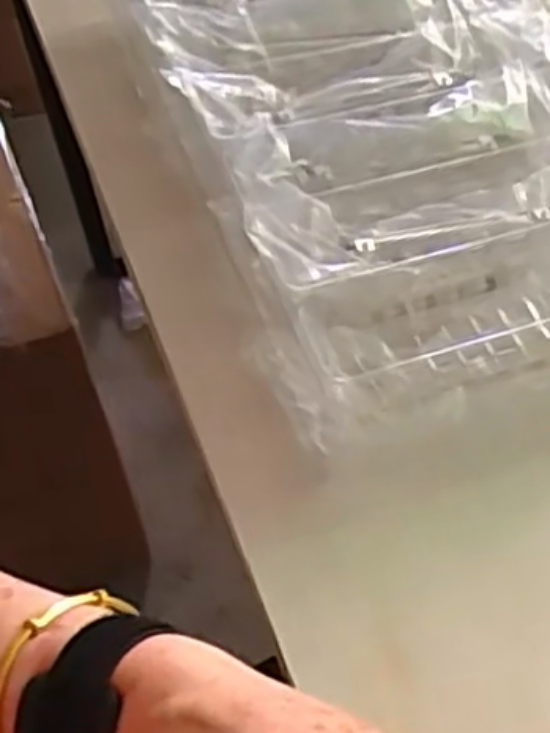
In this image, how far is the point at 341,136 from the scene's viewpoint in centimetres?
46.2

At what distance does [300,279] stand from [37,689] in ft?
0.64

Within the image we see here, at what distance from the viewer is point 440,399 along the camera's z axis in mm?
426

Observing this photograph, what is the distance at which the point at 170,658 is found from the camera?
0.28 meters

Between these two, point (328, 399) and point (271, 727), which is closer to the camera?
point (271, 727)

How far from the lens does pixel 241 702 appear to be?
26.2 centimetres

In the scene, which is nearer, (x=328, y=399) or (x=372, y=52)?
(x=328, y=399)

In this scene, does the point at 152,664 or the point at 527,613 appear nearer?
the point at 152,664

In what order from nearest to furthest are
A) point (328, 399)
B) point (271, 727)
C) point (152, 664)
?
point (271, 727), point (152, 664), point (328, 399)

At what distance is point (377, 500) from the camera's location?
0.47 meters

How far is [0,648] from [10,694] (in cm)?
1.6

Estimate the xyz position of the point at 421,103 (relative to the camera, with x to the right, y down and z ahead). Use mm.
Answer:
(74, -129, 467)

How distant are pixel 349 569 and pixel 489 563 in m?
0.07

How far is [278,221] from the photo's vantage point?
0.42 metres

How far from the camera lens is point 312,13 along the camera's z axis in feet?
1.77

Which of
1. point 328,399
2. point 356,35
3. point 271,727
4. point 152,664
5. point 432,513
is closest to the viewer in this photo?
point 271,727

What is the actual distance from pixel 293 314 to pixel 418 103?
143 millimetres

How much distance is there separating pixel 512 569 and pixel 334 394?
13.1cm

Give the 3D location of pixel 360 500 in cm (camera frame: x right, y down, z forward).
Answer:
(4.5, 7.0, 47.2)

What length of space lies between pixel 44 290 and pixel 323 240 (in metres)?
0.52

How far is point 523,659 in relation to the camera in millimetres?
420

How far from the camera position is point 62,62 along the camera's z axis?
692 mm

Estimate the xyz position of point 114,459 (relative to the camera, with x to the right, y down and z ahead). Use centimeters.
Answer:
(-16.0, 9.9, 98.6)
